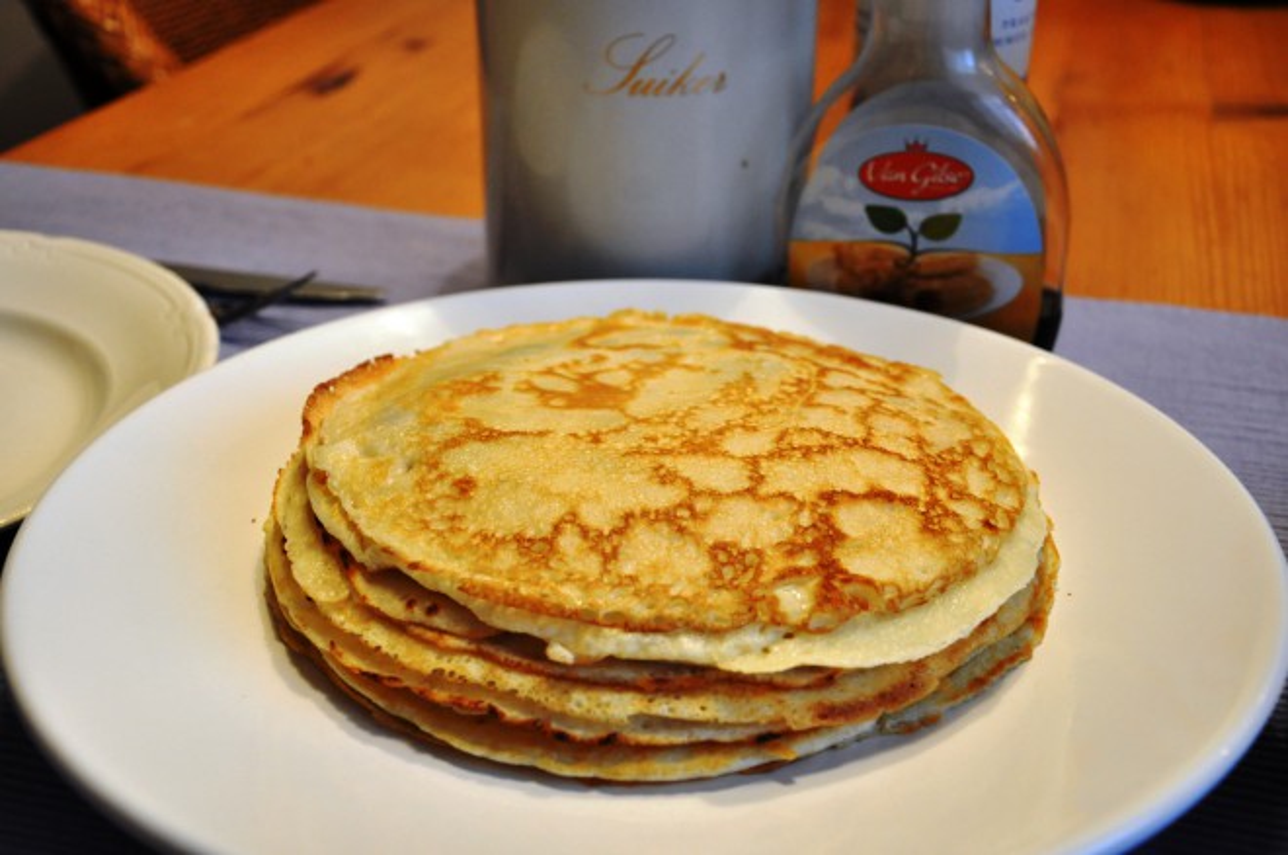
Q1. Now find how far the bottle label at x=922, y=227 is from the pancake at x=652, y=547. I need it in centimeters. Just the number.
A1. 20.5

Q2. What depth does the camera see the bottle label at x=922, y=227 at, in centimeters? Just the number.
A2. 65.5

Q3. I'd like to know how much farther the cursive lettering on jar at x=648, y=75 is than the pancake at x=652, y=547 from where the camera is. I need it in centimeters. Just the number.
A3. 14.9

